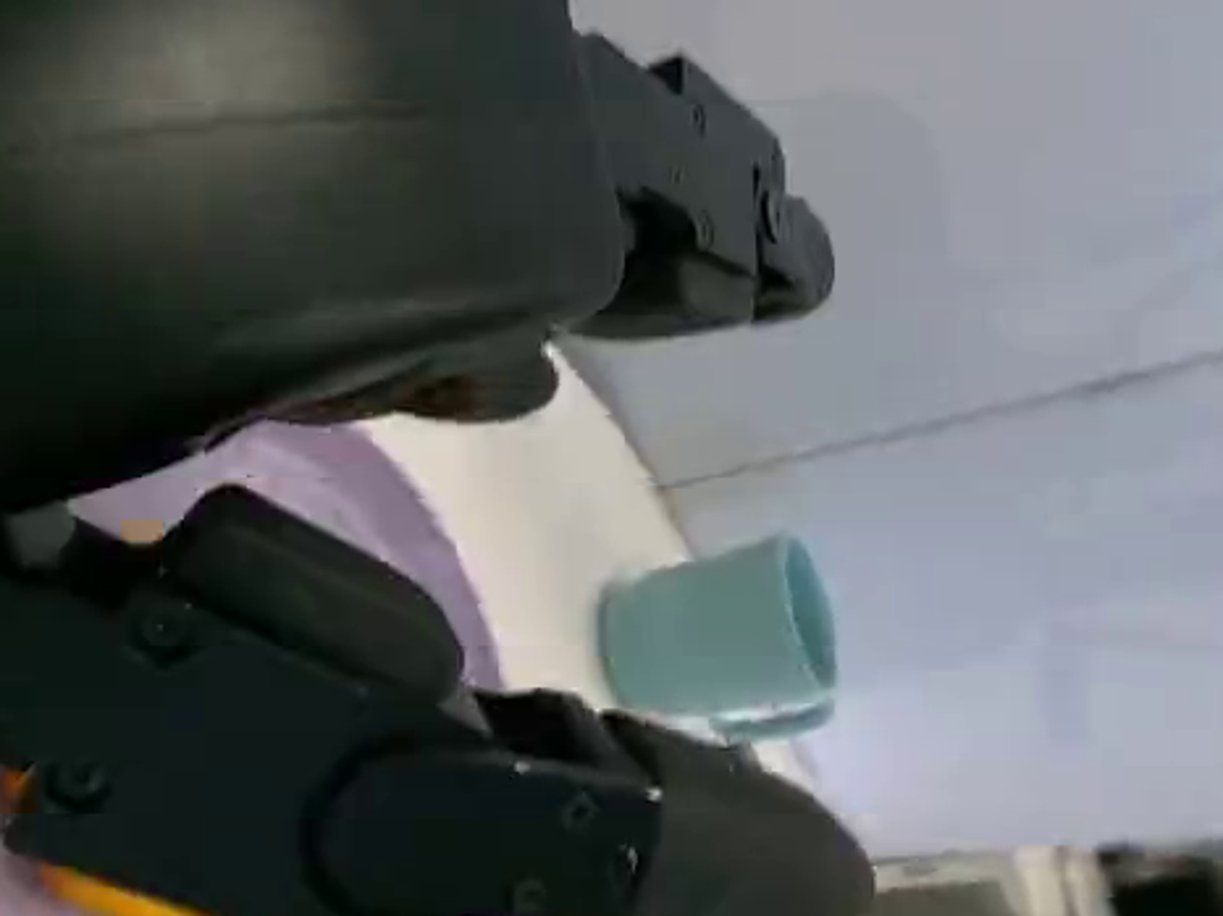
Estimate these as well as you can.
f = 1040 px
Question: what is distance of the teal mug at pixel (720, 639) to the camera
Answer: 463 mm.

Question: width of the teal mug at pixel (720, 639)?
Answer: 113 mm.

